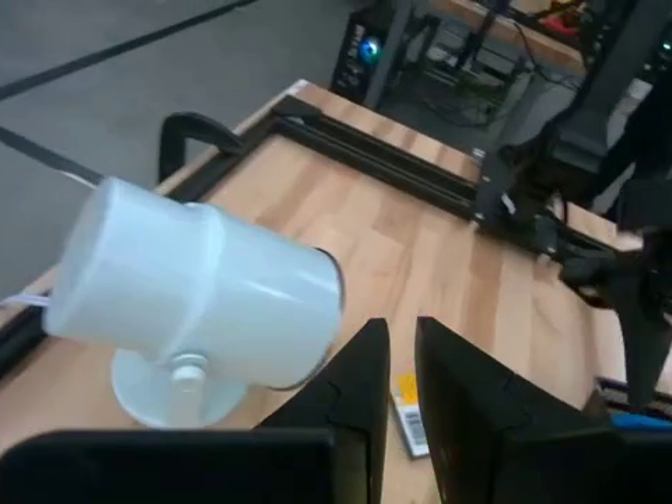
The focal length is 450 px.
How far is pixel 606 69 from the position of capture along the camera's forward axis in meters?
0.485

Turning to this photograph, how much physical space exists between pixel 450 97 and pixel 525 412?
2933mm

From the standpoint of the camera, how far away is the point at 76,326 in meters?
0.237

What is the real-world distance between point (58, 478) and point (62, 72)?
253.4 cm

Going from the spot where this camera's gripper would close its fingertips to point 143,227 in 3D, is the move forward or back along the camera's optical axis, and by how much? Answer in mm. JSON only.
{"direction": "forward", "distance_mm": 131}

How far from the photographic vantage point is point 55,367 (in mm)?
348

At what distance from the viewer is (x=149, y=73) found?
7.541ft

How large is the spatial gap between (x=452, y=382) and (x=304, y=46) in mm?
3309

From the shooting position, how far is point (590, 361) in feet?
1.637

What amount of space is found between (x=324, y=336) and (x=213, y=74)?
2474 millimetres

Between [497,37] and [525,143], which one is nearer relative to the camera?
[525,143]

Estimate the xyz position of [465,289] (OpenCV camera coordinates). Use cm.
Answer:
(15.5, 4.4, 53.2)

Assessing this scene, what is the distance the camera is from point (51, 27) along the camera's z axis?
2.349m

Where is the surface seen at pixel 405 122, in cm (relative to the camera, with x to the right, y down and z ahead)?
(35.9, -66.7, 232.7)

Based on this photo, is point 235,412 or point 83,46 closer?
point 235,412

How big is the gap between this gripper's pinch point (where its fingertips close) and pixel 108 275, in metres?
0.176

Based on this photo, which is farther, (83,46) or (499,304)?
(83,46)

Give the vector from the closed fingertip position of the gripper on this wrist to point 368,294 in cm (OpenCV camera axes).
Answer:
(1.9, 2.5, 37.5)

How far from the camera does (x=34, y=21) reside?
234.7cm

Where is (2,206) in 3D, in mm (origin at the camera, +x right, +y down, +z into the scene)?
(-1064, -145, 1505)

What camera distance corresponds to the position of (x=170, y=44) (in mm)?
2567

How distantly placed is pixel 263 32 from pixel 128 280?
318.3 cm

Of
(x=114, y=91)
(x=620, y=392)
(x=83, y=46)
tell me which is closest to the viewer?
(x=620, y=392)

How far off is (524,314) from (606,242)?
0.868ft

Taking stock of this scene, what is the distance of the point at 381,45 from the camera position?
7.361 feet

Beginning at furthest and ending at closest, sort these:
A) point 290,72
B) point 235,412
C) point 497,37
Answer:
point 290,72 → point 497,37 → point 235,412

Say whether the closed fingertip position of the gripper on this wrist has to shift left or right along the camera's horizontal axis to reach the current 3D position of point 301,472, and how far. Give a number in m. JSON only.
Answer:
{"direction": "left", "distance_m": 0.020}
